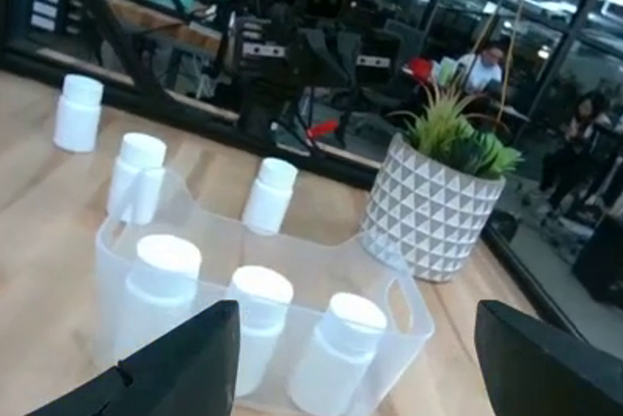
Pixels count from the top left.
Q1. Treating the image as a 2D array with row 0 at the bottom, is the cap at (142, 149) in a lower-numbered row than the bottle at (341, 352)?
A1. no

Q2. In a frame centered on the bottle at (341, 352) with image x pointing right, is the x coordinate of the cap at (142, 149) positive or negative?
A2. negative

Q3. Answer false or true: the cap at (142, 149) is to the left of the bottle at (341, 352).
A3. true

